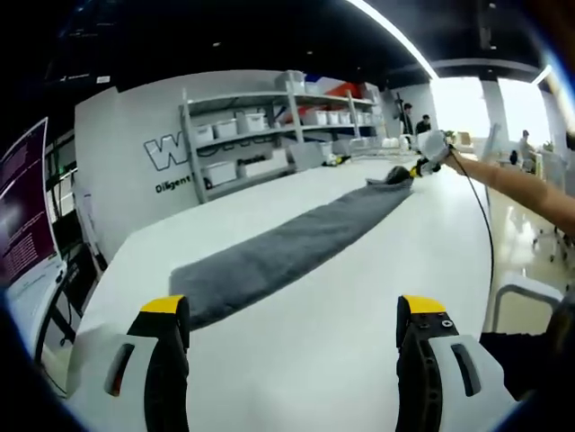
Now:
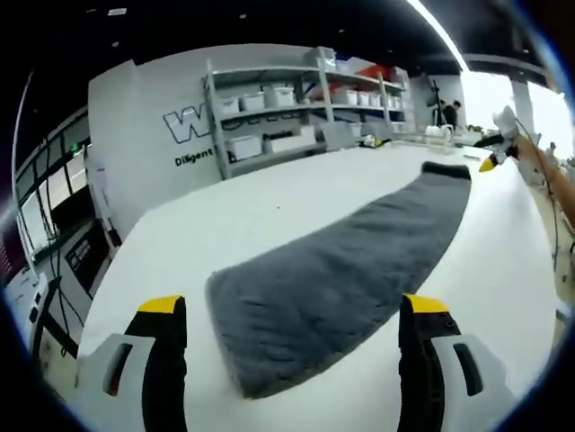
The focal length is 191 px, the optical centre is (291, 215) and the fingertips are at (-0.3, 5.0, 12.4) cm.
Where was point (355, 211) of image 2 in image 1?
[285, 222]
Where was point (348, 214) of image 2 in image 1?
[279, 225]
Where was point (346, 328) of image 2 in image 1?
[245, 301]
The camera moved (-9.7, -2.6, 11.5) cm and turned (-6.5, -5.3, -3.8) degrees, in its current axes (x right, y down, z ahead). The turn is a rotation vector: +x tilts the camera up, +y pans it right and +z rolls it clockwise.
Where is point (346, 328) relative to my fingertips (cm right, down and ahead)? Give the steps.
Same point in image 1: (245, 301)
Lens distortion: too large to triangulate
Depth: about 14.5 cm
Right of the camera: about 4.9 cm
Down from the camera: about 10.1 cm
Offset = (right, down, depth) - fingertips = (4.9, 10.1, 14.5) - (-0.3, 5.0, 12.4) = (5.2, 5.1, 2.1) cm
Would the fingertips close on that exact spot? no
